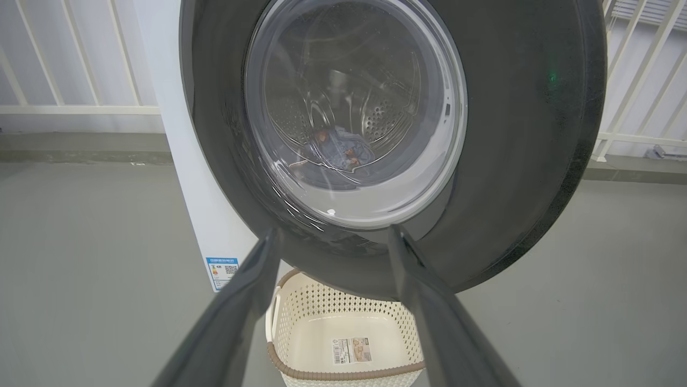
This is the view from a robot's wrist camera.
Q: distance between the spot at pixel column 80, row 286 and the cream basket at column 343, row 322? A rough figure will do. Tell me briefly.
Estimated: 63 cm.

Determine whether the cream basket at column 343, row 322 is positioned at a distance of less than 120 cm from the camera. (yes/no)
yes

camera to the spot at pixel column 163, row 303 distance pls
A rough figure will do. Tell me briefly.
The camera is 57 cm from the spot at pixel column 163, row 303.

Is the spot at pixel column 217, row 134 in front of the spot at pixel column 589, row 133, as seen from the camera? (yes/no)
no

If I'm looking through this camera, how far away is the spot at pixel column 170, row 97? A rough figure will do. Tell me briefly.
About 37 cm from the camera.

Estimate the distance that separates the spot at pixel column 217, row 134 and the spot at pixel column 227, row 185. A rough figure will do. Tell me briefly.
They're about 8 cm apart.

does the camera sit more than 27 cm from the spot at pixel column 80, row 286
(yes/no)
yes

